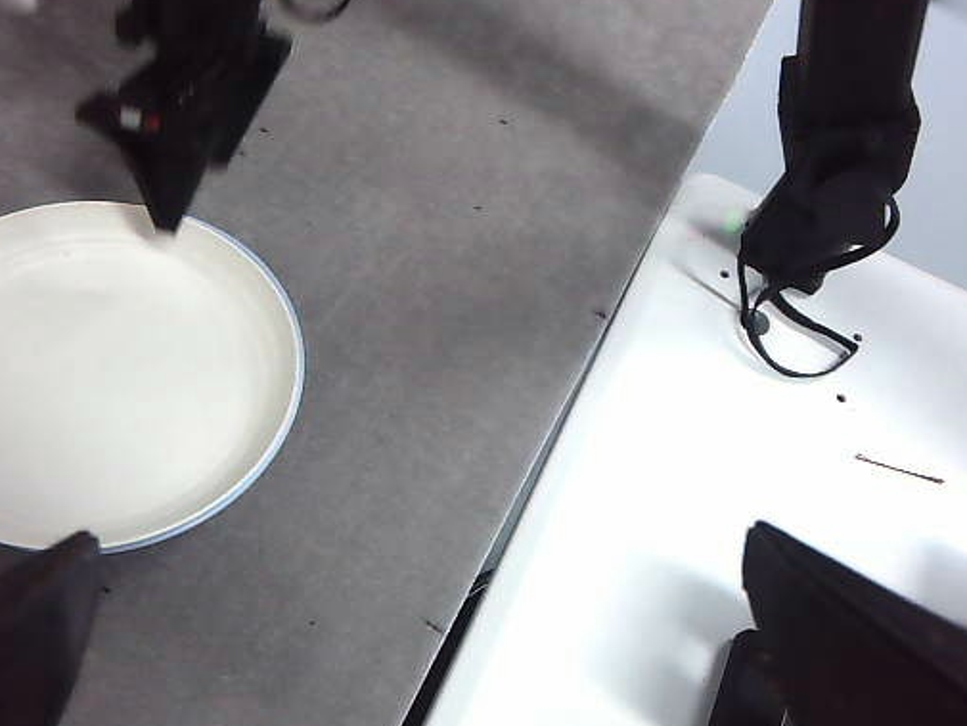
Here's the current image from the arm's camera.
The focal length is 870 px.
Question: Is the gripper going to be short of the white plate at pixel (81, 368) even after moving 61 centimeters in the direction it points? Return a boolean.
Answer: false

Question: Should the end effector go left or right so it's aligned with the white plate? Answer in a sentence.
Answer: In this image, the white plate sits on the gripper's left.

